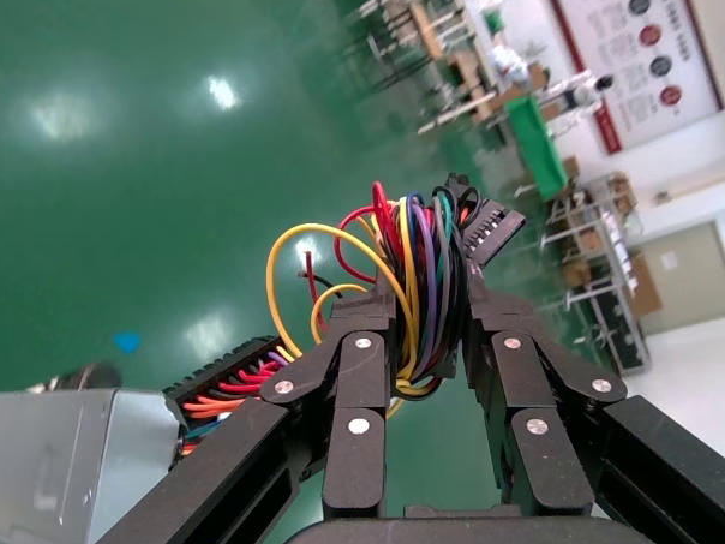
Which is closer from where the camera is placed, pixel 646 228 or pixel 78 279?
pixel 78 279

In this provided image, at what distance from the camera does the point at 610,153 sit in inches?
287.69

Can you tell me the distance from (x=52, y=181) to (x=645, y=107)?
748.5 cm

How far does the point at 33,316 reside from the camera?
1.390m

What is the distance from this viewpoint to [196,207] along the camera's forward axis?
78.96 inches

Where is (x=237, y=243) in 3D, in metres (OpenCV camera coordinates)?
(-0.500, -0.115, 2.136)

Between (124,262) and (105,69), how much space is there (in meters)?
0.696

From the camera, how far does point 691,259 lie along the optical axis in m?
7.442

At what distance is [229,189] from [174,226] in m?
0.381

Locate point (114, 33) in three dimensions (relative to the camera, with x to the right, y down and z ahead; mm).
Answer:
(-885, -856, 1915)

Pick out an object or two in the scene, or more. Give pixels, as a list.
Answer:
- grey box [60,471]

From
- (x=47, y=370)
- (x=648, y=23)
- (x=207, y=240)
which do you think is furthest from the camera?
(x=648, y=23)

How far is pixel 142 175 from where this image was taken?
1.828m

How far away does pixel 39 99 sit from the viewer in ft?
5.205

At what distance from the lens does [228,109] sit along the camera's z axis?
2343 mm

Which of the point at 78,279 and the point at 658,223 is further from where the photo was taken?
the point at 658,223

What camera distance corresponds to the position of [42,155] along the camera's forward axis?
1.543 metres

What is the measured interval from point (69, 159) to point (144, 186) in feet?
0.849
